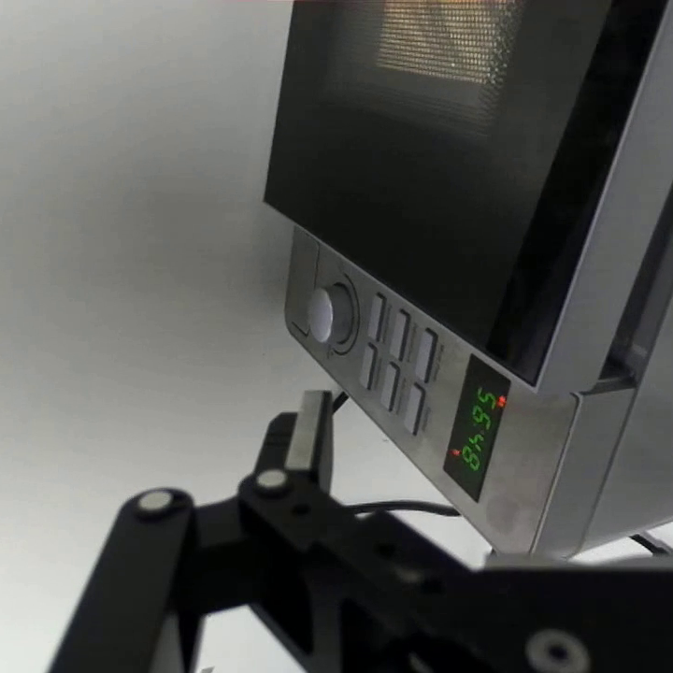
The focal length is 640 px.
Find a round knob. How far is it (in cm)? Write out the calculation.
Location: (331, 305)
Opposite edges: (331, 285), (331, 343)
Apparent size = 343 - 285 = 58 px
Real size ≈ 3.1 cm
Depth = focal length · real size / apparent size = 640 · 3.1 / 58 = 34.2 cm
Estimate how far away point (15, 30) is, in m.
0.299
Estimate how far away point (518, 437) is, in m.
0.235
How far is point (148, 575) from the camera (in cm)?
9.2
